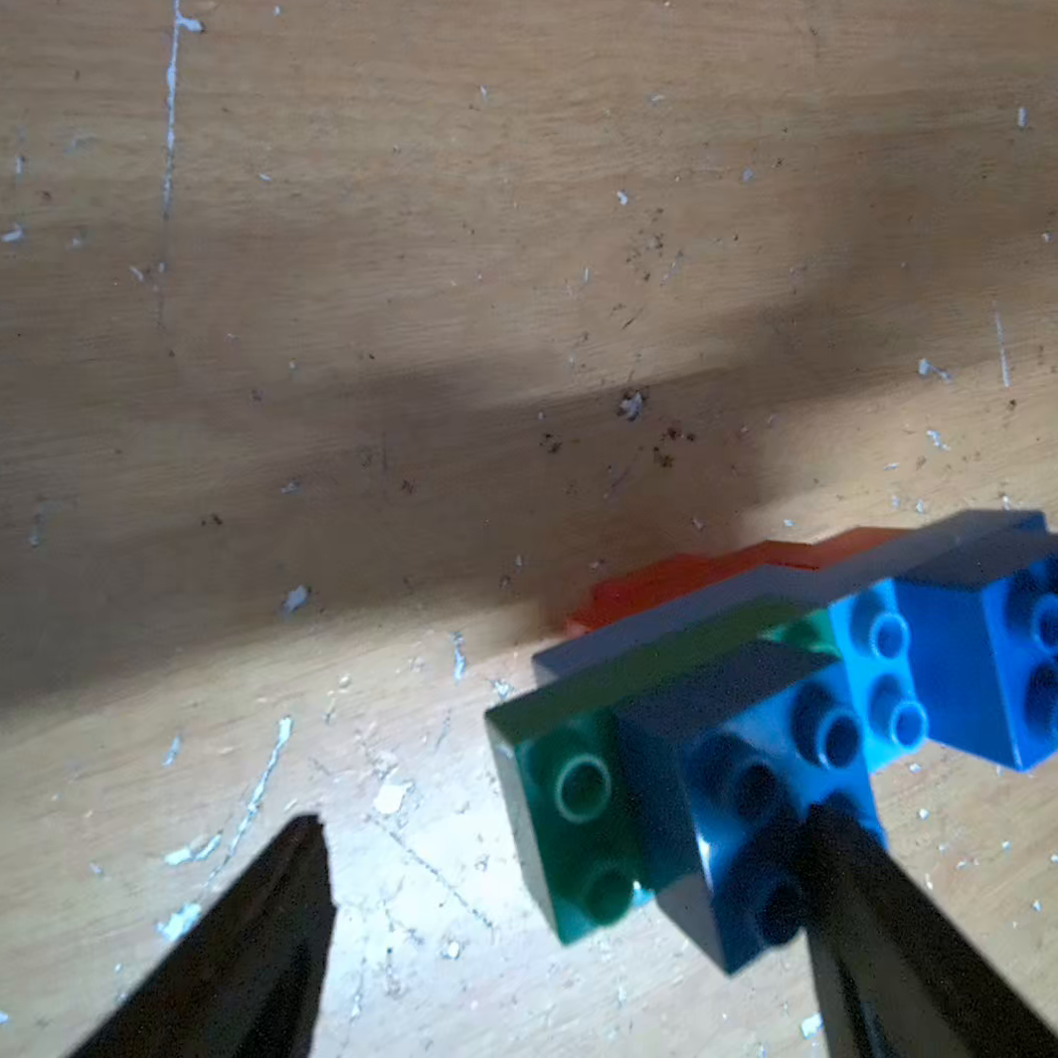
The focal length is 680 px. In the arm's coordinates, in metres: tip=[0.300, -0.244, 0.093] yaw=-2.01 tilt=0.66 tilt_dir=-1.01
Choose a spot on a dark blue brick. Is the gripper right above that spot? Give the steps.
Dark blue brick: pixel (746, 780)
Where the gripper would land: (549, 843)
Offset right in the picture ≈ 0.020 m
Offset up in the picture ≈ 0.012 m
Picture right, in the arm's axes = (cos(yaw), sin(yaw)) = (cos(-2.01), sin(-2.01)) = (-0.425, -0.905)
Picture up, in the arm's axes = (-sin(yaw), cos(yaw)) = (0.905, -0.425)
Move = offset right × picture right + offset up × picture up = 0.020 × (-0.425, -0.905) + 0.012 × (0.905, -0.425) = (0.002, -0.023) m
Target = tip + move = (0.300, -0.244) + (0.002, -0.023) = (0.302, -0.267) m
Length of the move = √(0.002² + (-0.023)²) = 0.023 m
Lined up (within 0.02 m)? 0.023 ≥ 0.02, so no
